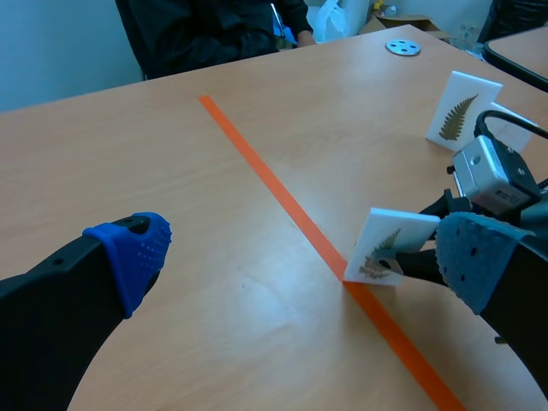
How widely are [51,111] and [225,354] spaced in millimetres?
471

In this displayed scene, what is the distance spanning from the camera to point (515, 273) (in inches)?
3.26

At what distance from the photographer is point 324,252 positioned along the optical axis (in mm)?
372

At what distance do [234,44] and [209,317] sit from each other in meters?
0.76

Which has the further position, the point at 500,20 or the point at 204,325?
the point at 500,20

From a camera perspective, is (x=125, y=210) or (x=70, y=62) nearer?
(x=125, y=210)

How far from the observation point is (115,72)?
98.9 cm

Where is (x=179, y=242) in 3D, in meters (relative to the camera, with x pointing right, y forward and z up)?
(-0.108, 0.373, -0.034)

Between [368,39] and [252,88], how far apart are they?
0.33 m

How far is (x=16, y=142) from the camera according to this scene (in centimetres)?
47.1

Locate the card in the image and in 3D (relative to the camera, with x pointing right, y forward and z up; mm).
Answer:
[390,246], at (101, 297, -30)

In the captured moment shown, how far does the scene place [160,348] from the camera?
11.84 inches

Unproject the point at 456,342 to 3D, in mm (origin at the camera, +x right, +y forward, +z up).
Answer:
(168, 313, -122)

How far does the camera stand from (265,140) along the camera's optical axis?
490 mm

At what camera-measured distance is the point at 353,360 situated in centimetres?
29.9

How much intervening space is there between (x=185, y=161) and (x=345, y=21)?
5.439 feet

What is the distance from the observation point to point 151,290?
33.5 cm
